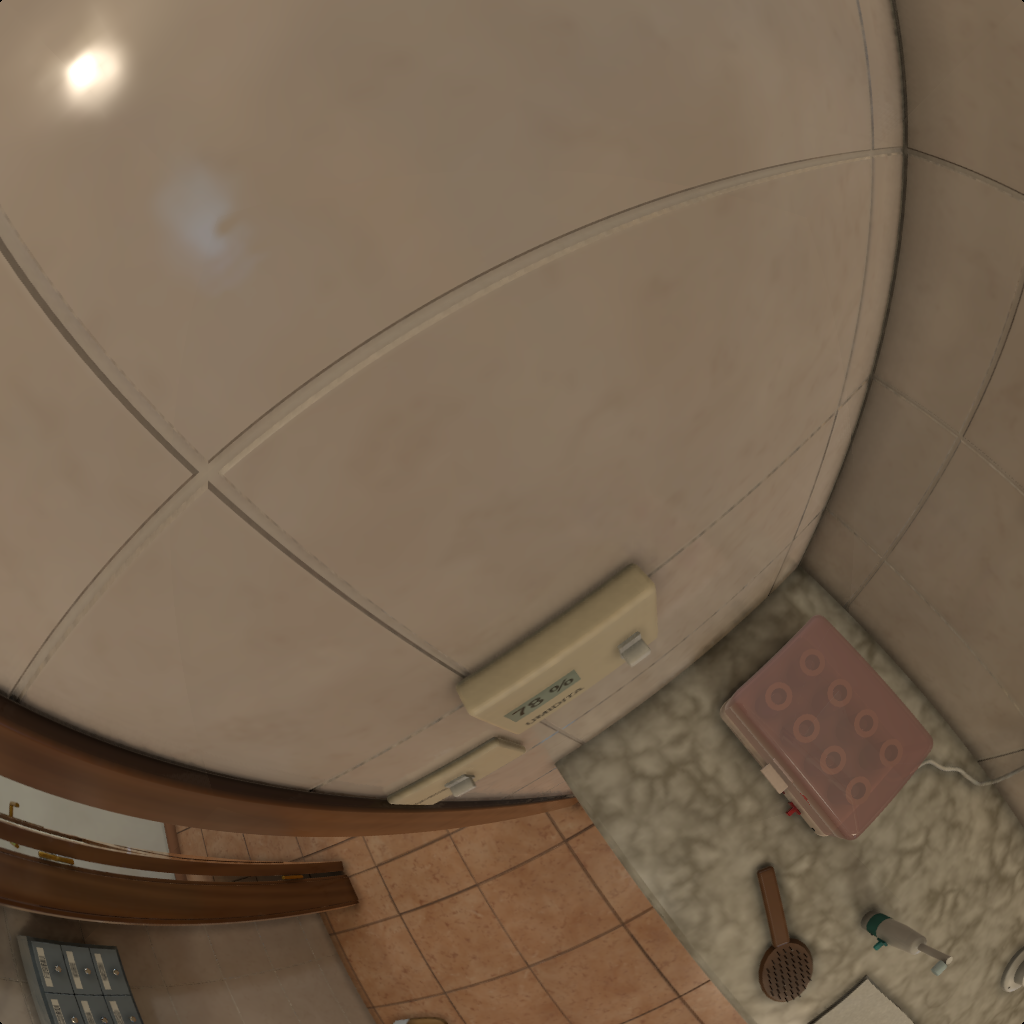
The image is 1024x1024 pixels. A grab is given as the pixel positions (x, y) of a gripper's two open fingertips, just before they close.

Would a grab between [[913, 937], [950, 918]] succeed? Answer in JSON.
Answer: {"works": false, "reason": "misses"}

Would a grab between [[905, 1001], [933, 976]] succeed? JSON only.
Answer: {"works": false, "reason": "misses"}

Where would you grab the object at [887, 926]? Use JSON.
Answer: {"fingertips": [[910, 965], [947, 947]]}

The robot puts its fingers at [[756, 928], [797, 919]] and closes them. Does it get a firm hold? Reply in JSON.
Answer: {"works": true}

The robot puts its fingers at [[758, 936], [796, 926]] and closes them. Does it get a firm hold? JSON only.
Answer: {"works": true}

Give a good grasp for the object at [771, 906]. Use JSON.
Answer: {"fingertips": [[763, 937], [794, 925]]}

